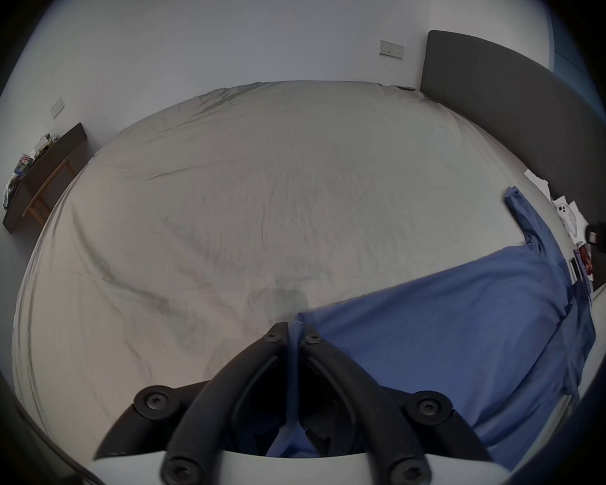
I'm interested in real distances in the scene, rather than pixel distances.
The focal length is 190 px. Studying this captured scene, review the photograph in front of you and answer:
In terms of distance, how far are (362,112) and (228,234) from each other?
0.480 m

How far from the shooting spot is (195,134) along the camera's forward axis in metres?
0.370

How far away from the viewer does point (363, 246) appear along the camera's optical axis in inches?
7.04

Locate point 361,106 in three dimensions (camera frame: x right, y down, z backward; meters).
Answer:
(0.178, -0.404, -0.463)

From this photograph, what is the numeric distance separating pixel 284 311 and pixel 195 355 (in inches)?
3.23

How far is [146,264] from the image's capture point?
0.165 metres

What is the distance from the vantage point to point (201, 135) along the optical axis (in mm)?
360

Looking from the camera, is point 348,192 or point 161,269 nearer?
point 161,269

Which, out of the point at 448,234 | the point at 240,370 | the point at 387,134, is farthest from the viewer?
the point at 387,134

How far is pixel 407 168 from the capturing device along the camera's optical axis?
0.861ft

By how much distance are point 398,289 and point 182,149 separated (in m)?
0.448

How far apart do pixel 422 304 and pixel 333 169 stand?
20.2 centimetres

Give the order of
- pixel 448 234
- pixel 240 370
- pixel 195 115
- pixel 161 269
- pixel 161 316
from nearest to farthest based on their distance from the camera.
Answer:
pixel 240 370
pixel 161 316
pixel 161 269
pixel 448 234
pixel 195 115

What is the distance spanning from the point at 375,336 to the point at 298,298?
6.7 centimetres

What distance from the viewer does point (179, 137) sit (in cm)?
37.5

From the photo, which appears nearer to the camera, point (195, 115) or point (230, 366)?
point (230, 366)

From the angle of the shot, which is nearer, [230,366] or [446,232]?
[230,366]

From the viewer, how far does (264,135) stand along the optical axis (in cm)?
32.8

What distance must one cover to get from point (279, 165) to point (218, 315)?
0.697 ft

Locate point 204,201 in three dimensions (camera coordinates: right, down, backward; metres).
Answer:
(-0.124, -0.052, -0.219)

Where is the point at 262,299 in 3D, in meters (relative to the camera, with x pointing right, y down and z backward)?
(-0.033, 0.047, -0.149)

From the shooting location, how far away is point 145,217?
20.8 centimetres

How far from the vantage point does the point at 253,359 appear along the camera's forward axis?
67 millimetres
